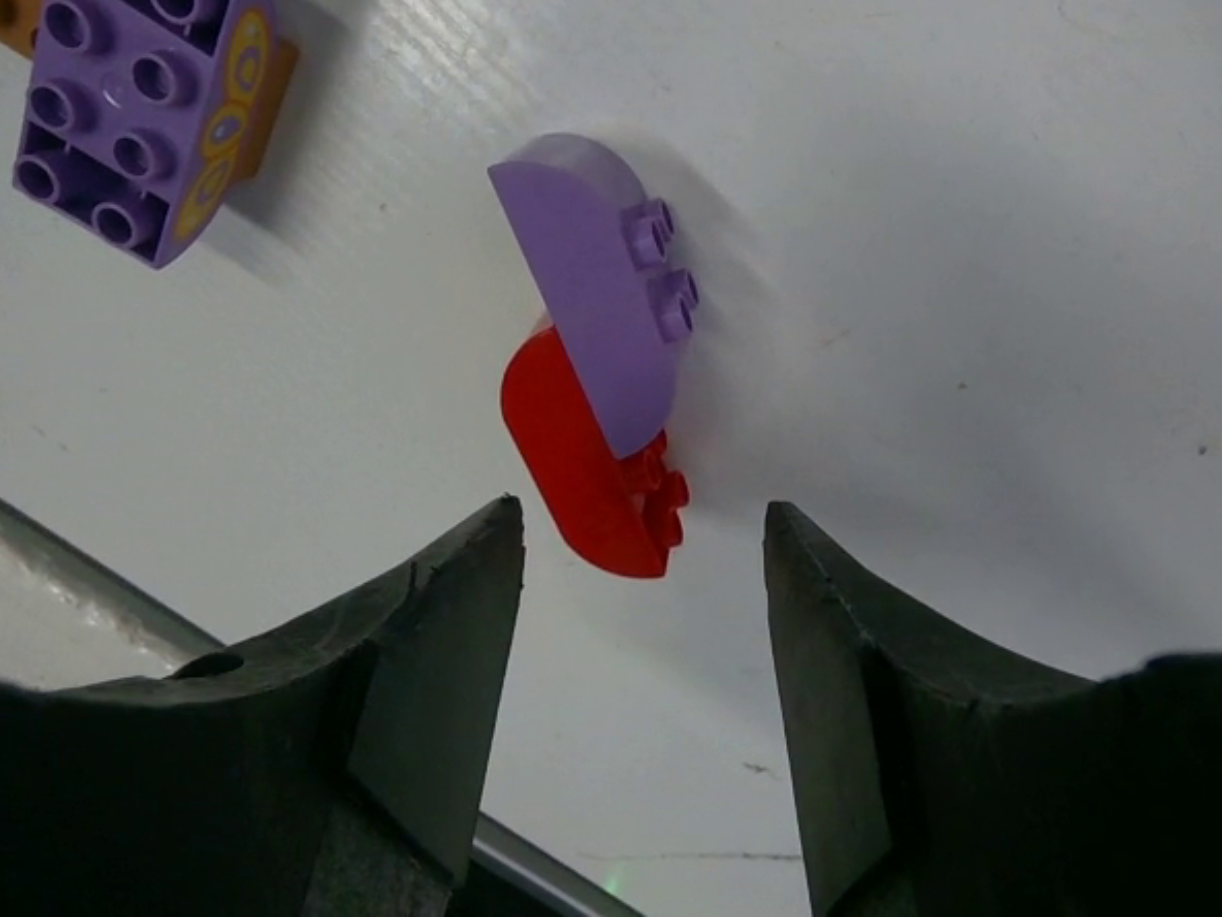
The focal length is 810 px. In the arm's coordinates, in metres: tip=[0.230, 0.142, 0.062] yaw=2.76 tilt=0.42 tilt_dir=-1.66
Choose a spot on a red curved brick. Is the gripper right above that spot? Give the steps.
Red curved brick: pixel (593, 480)
Spot straight below the gripper: (676, 393)
Error right in the picture ≈ -0.014 m
Error up in the picture ≈ -0.007 m
Picture right, in the arm's axes = (cos(yaw), sin(yaw)) = (cos(2.76), sin(2.76)) = (-0.928, 0.372)
Picture up, in the arm's axes = (-sin(yaw), cos(yaw)) = (-0.372, -0.928)
Move = error right × picture right + error up × picture up = -0.014 × (-0.928, 0.372) + (-0.007) × (-0.372, -0.928) = (0.016, 0.001) m
Target = tip + move = (0.230, 0.142) + (0.016, 0.001) = (0.246, 0.143) m
Length of the move = √(0.016² + 0.001²) = 0.016 m
Lined up (within 0.02 m)? 0.016 < 0.02, so yes
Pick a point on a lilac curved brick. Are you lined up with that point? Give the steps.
Lilac curved brick: pixel (595, 306)
Spot straight below the gripper: (676, 393)
Error right in the picture ≈ -0.011 m
Error up in the picture ≈ 0.033 m
Picture right, in the arm's axes = (cos(yaw), sin(yaw)) = (cos(2.76), sin(2.76)) = (-0.928, 0.372)
Picture up, in the arm's axes = (-sin(yaw), cos(yaw)) = (-0.372, -0.928)
Move = error right × picture right + error up × picture up = -0.011 × (-0.928, 0.372) + 0.033 × (-0.372, -0.928) = (-0.002, -0.035) m
Target = tip + move = (0.230, 0.142) + (-0.002, -0.035) = (0.228, 0.107) m
Length of the move = √((-0.002)² + (-0.035)²) = 0.035 m
Lined up (within 0.02 m)? 0.035 ≥ 0.02, so no
